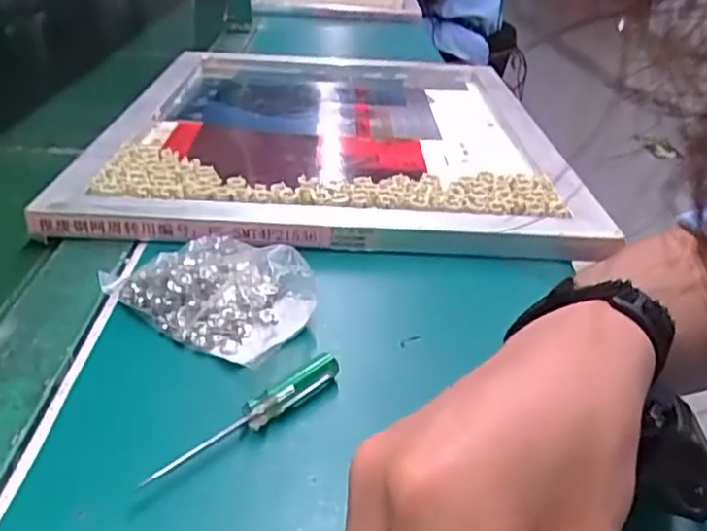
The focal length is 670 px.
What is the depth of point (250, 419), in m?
0.31
